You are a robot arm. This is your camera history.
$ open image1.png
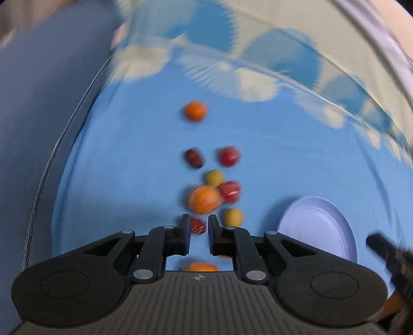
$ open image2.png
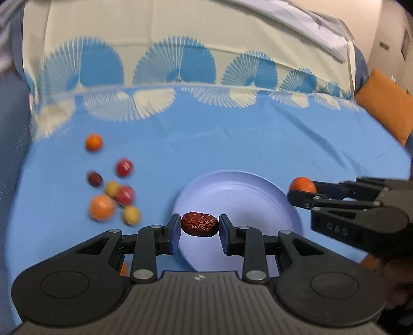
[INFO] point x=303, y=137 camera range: 49.5 cm.
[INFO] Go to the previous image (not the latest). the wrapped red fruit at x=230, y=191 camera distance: 25.9 cm.
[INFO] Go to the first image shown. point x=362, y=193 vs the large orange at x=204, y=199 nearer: The large orange at x=204, y=199.
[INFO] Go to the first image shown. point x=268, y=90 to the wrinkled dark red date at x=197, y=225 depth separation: 21.8 cm.
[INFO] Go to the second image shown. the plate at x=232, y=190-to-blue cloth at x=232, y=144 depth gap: 10.0 cm.
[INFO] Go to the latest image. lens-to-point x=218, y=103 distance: 55.0 cm.
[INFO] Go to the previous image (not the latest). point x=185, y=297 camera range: 4.9 cm.
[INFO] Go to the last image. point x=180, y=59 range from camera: 52.0 cm.
